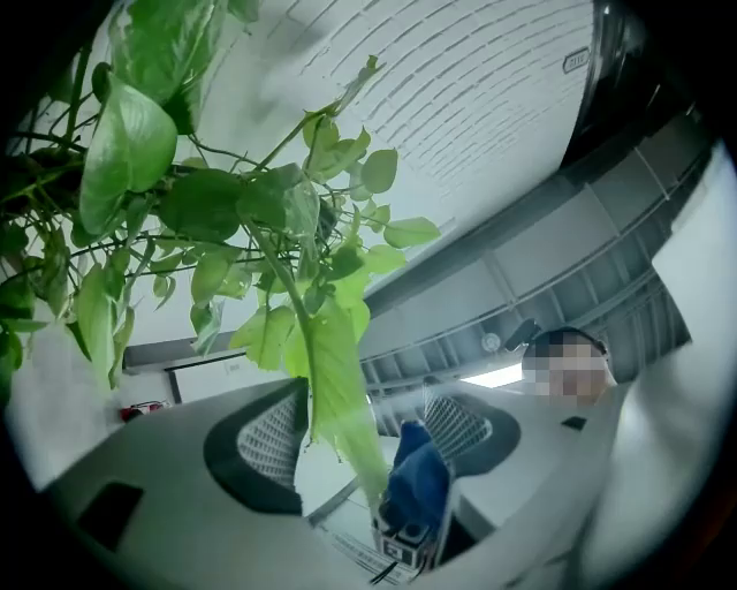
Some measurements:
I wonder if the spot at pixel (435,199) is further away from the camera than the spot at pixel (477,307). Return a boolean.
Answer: False
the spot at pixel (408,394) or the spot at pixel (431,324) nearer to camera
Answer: The spot at pixel (431,324)
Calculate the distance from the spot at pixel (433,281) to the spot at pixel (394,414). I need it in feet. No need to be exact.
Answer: 9 feet
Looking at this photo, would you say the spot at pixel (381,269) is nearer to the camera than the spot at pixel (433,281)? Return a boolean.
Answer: True
